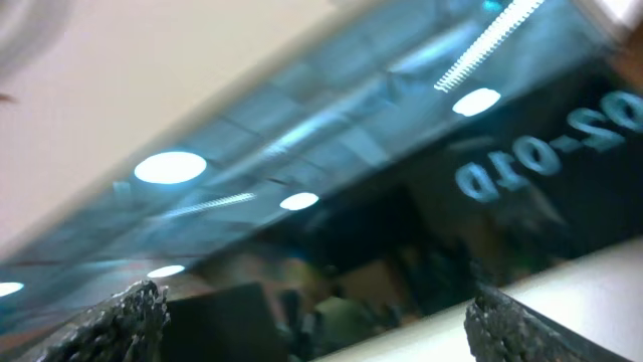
The 3D distance between pixel (290, 103) and pixel (324, 100) comes to 0.21 m.
The distance from the camera to pixel (322, 100) is 2.04 m.
From pixel (90, 278) to pixel (322, 100) it is 3.07 m.
Weighing pixel (612, 140) against pixel (290, 103) for camera distance, the nearer is pixel (612, 140).
The z-distance from the camera to pixel (129, 225) is 3.27 m.
Pixel (90, 278) sits deeper in the scene than pixel (324, 100), by 1.27 m.
